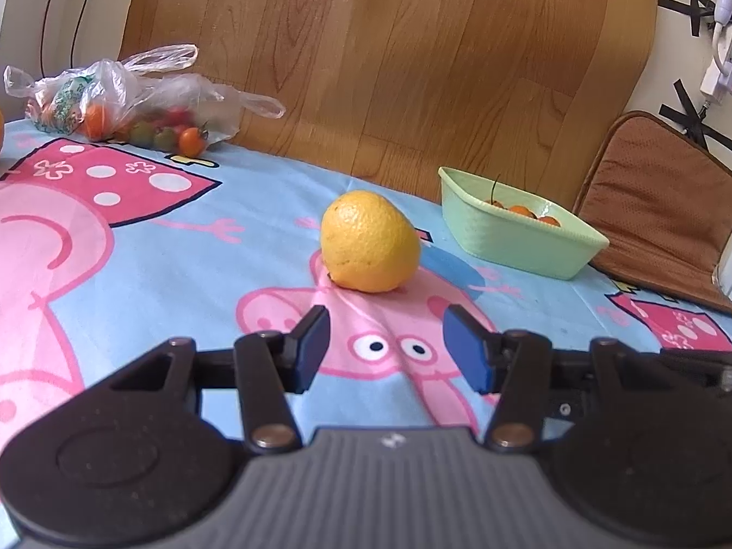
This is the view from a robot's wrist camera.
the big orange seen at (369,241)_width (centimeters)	6
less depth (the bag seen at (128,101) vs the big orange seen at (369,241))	big orange
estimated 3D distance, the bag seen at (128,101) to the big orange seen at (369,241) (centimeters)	32
